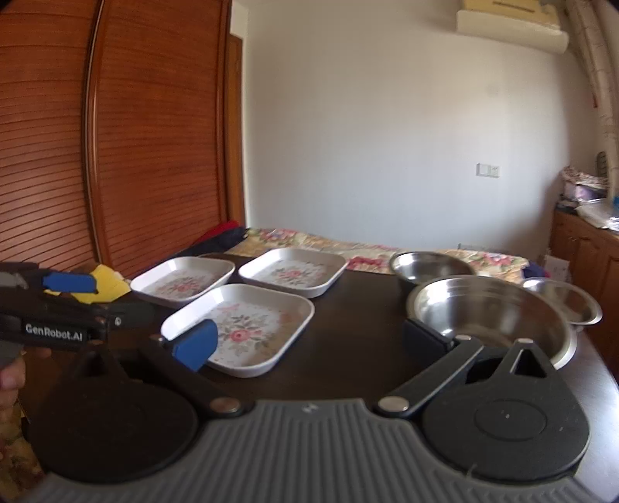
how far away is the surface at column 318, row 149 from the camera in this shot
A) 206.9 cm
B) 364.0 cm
A)
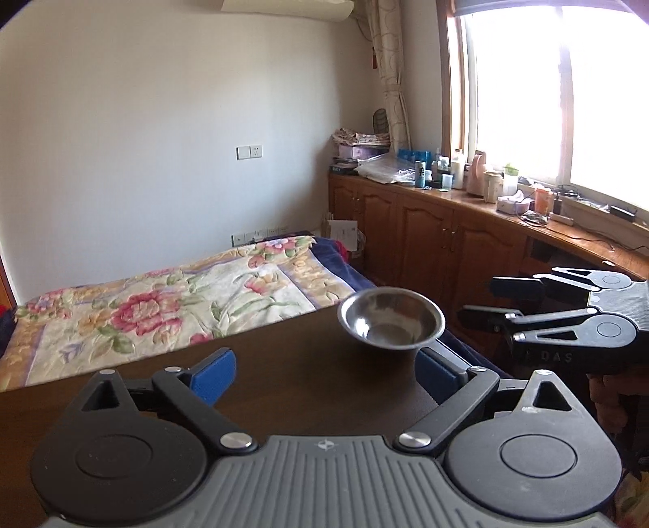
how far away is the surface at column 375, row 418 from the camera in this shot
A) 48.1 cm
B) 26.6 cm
B)
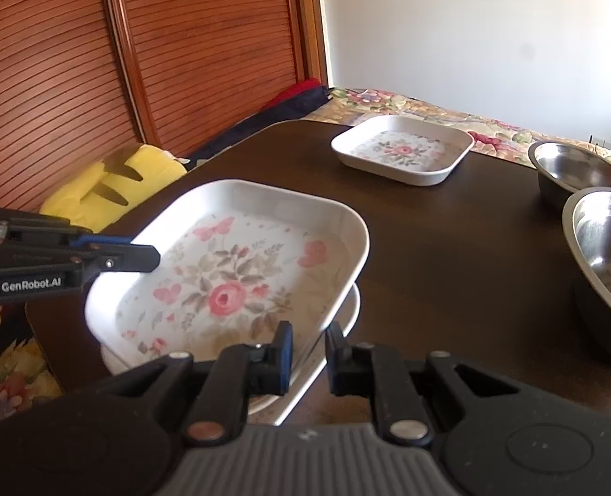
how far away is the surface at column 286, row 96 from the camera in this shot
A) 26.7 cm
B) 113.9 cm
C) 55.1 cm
B)
